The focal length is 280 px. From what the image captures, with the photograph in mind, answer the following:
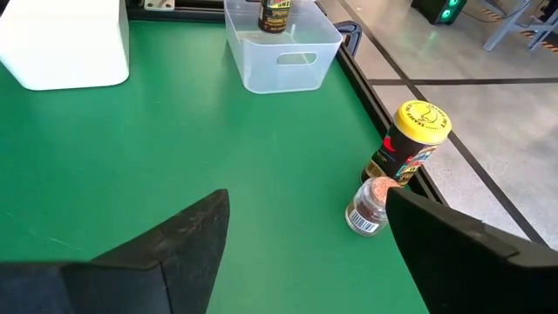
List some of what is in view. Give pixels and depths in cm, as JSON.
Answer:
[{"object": "tray", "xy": [283, 52], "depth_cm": 36.4}, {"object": "yellow-lidded jar", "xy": [418, 134], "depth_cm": 24.9}, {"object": "small jar", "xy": [370, 208], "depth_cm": 26.2}]

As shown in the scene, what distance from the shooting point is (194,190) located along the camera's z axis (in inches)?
11.72

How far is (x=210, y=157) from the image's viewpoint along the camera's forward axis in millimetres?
329

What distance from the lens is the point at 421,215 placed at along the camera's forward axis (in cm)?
8.4

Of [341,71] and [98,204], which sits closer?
[98,204]

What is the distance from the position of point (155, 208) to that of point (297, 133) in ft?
0.632

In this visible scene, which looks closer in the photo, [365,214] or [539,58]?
[365,214]

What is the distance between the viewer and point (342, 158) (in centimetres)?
35.7

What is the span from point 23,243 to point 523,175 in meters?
2.059

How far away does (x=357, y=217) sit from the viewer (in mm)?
281

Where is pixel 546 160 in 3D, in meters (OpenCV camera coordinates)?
(1.591, 0.018, 1.664)

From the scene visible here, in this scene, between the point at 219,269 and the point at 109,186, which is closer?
the point at 219,269

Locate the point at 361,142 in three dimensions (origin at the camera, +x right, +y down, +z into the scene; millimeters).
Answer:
(112, -19, 380)

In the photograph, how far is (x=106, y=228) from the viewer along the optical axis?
25.9cm

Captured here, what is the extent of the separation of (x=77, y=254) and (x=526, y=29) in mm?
3436

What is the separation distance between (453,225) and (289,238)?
218mm

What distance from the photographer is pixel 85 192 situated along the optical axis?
278 millimetres

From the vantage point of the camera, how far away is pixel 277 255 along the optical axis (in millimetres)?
266
